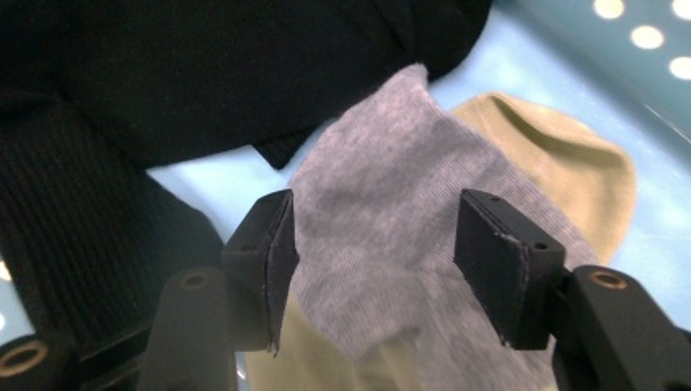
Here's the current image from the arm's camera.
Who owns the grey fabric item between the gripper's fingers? I can't tell who owns it from the photo.
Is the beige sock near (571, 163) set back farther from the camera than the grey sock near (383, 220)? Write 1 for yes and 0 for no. 1
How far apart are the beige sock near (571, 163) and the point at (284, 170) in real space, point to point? around 10.1 cm
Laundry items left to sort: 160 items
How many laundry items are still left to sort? There are 160 items left to sort.
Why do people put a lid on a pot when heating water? A lid traps heat and steam, so the water boils faster.
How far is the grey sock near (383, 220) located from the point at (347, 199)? around 1.1 cm
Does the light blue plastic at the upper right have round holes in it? Yes, there are round holes in the light blue plastic.
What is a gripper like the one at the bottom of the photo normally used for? Grasping and holding objects
